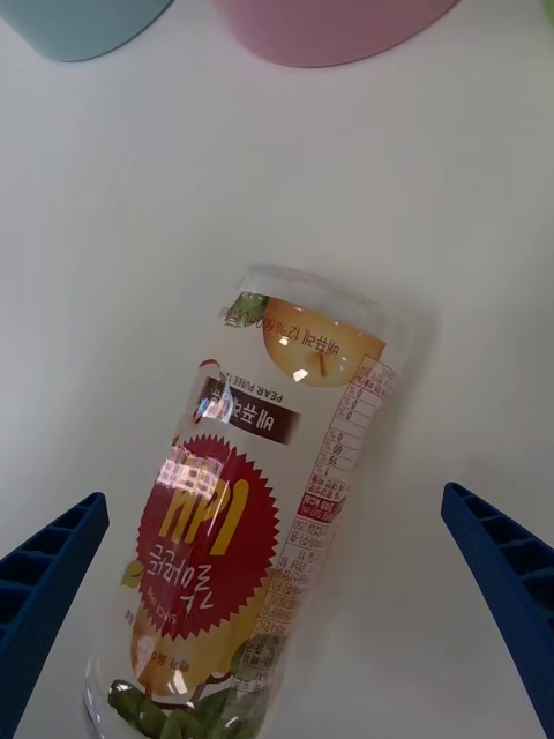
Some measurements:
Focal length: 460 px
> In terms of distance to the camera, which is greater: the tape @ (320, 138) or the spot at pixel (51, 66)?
no tape visible
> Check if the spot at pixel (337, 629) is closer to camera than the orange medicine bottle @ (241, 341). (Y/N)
no orange medicine bottle in view
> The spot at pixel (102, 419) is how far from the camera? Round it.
9 inches
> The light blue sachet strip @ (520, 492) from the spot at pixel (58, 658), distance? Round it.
light blue sachet strip not found
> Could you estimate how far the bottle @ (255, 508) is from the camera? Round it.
5 inches
